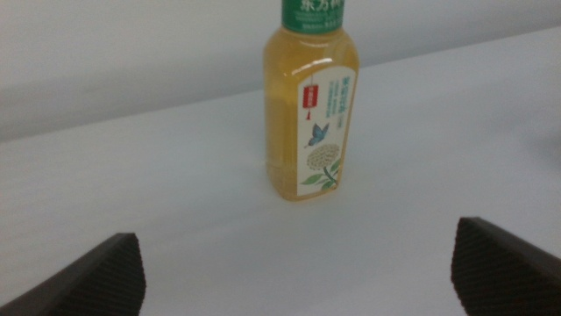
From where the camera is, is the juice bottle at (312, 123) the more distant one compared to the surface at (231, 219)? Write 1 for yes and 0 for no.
0
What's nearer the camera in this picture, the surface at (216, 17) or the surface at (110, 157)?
the surface at (110, 157)
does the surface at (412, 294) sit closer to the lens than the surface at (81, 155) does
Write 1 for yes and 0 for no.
1
